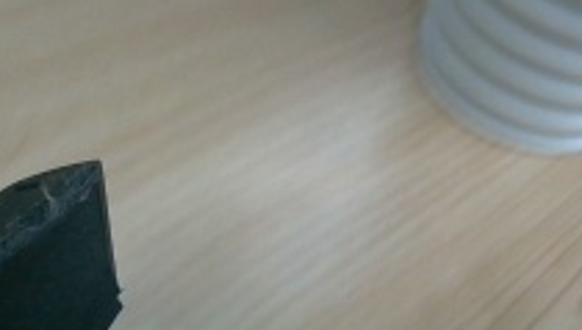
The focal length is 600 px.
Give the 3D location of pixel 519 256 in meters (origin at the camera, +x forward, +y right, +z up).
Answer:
(0.179, 0.070, -0.028)

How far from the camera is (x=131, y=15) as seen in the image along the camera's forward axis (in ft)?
0.735

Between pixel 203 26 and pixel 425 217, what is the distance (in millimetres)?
107

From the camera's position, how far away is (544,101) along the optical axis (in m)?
0.190

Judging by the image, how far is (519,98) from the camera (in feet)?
0.631

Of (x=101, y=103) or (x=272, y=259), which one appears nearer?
(x=272, y=259)

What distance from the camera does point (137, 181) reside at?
182 mm

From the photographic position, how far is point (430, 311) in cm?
16.6

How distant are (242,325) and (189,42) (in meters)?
0.106

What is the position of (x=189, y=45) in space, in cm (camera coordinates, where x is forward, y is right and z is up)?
(21.7, -3.5, 4.2)

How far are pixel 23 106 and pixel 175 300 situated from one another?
82 mm

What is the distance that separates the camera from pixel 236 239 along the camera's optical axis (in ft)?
0.569

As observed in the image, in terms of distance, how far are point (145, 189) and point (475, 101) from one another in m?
0.112

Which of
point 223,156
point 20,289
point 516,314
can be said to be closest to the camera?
point 20,289

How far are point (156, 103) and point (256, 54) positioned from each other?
0.041 m

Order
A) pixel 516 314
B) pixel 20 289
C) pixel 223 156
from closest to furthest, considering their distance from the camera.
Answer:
1. pixel 20 289
2. pixel 516 314
3. pixel 223 156

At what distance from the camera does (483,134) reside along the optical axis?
20.7cm

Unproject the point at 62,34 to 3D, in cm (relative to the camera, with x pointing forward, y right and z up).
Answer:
(21.5, -7.8, 4.5)

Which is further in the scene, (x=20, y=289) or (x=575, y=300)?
(x=575, y=300)

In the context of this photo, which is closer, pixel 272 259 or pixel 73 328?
pixel 73 328

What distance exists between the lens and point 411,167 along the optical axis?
0.195 metres

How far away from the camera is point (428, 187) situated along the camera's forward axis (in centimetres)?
19.1

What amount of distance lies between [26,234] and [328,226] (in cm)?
11.7
